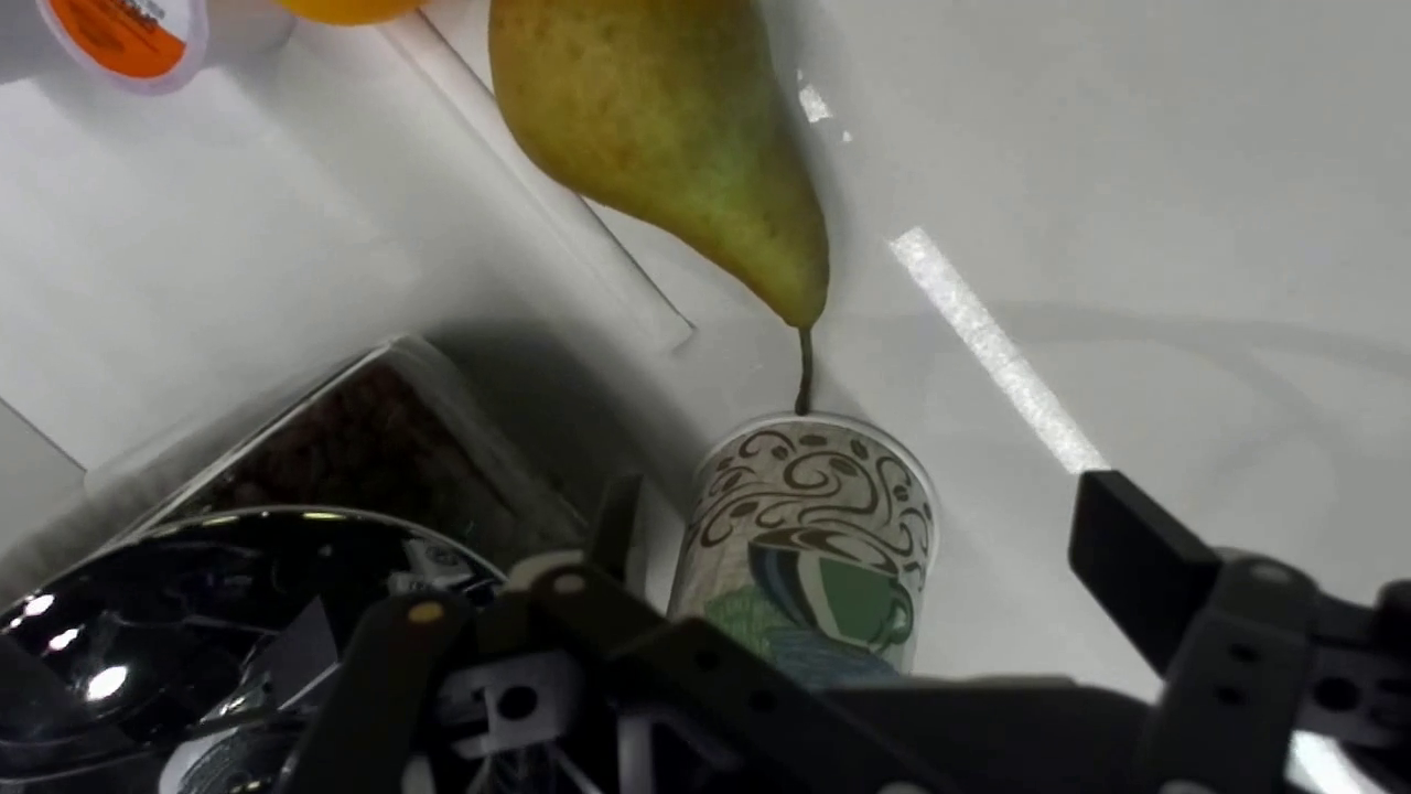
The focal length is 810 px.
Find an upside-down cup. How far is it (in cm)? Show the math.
Pixel: (817, 519)
Edge pixels: (691, 519), (927, 571)
Size in the image = sqrt((927 - 691)^2 + (571 - 519)^2) = 242 px
True size: about 7.1 cm
Distance from the camera = focal length * true size / size in the image = 810 * 7.1 / 242 = 23.8 cm
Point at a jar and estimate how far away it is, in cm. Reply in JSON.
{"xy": [365, 475], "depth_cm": 19.1}
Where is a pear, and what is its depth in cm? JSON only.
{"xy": [661, 143], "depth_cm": 17.9}
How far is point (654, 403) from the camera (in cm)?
27.4
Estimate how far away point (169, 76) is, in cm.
20.9
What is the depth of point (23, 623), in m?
0.138
